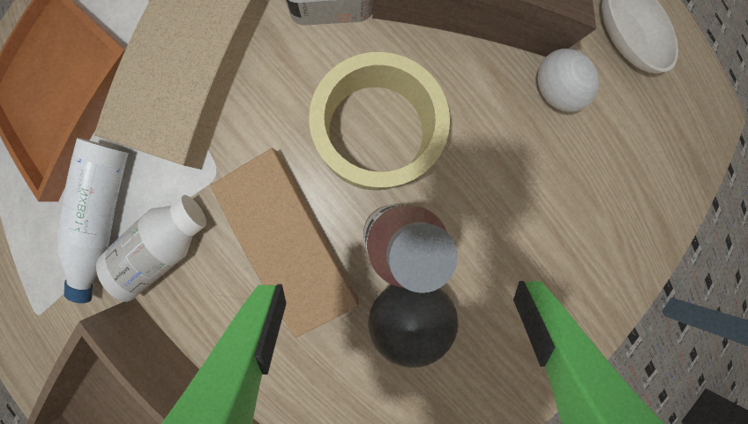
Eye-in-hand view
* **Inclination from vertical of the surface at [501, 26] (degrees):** 0
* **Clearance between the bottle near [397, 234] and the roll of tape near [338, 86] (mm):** 12
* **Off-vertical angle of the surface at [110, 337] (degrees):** 0
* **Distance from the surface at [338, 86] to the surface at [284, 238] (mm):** 118
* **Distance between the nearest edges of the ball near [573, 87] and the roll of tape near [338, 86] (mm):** 98
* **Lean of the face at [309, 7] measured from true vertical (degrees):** 0
